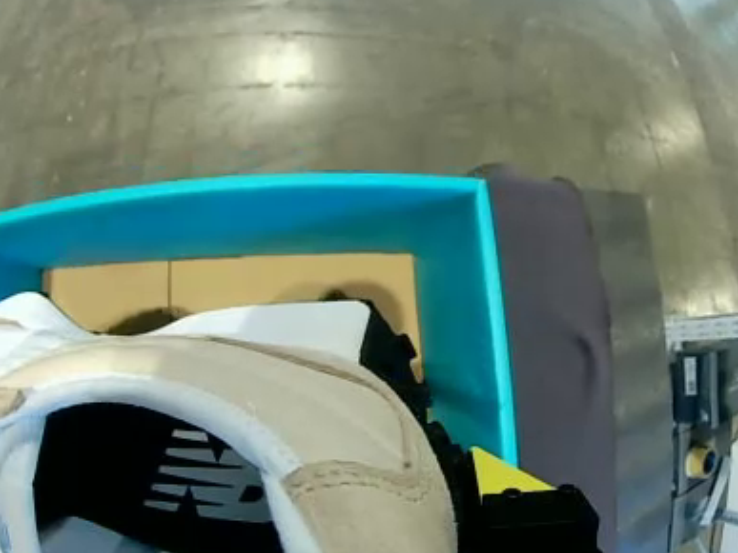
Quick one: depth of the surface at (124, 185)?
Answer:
1070 millimetres
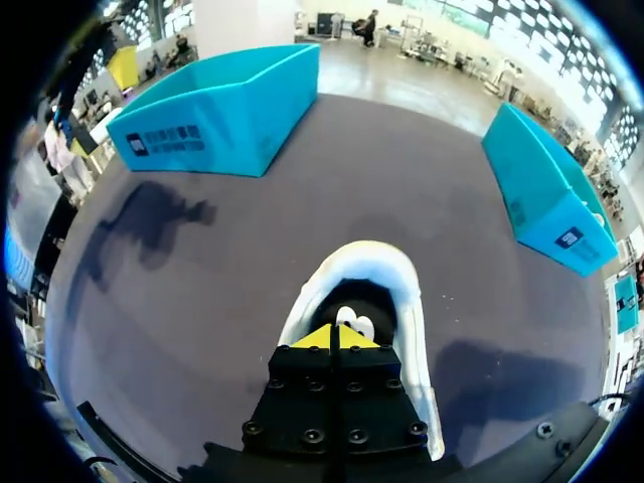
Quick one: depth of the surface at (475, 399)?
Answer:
153 millimetres
